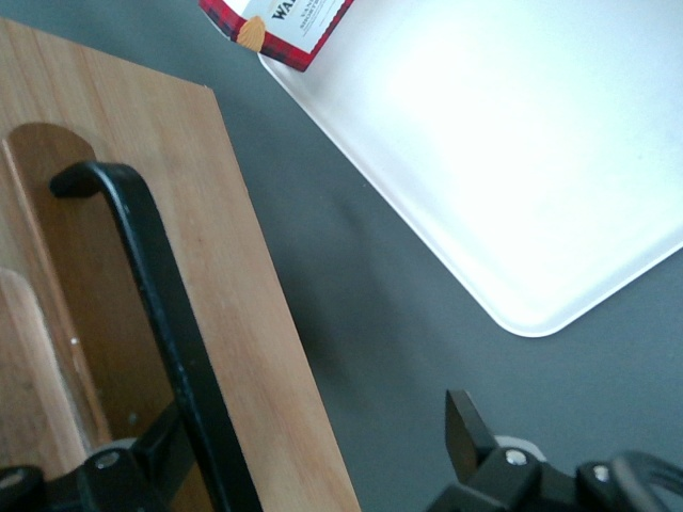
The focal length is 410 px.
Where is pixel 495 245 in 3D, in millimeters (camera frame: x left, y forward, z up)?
(-123, 339, 9)

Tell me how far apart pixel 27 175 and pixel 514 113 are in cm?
31.0

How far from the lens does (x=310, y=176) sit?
40.6 cm

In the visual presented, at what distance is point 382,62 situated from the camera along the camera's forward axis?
35.4cm

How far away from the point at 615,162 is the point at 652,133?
28 mm

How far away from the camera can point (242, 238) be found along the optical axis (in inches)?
7.97

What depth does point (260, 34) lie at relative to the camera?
318 mm

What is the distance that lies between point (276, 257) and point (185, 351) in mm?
326

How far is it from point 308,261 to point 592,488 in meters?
0.352

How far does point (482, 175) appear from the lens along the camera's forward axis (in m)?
0.334

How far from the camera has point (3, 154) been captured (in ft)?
0.432

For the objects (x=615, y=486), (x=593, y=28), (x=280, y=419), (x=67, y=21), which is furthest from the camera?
(x=67, y=21)

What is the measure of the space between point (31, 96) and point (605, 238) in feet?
1.139

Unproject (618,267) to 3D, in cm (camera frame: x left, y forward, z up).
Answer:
(-20.3, 30.4, -0.8)

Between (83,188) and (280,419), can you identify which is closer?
(83,188)

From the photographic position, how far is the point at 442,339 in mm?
374

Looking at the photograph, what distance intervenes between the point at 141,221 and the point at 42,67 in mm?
87

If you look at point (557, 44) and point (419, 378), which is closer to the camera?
point (557, 44)

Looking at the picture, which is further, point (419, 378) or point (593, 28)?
point (419, 378)

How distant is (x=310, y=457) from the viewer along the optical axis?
18.7cm

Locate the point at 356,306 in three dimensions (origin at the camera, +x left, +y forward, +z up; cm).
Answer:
(-1.0, 40.8, -5.0)

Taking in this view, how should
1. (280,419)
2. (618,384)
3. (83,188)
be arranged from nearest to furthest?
(83,188) → (280,419) → (618,384)

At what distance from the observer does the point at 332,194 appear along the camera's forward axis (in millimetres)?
398
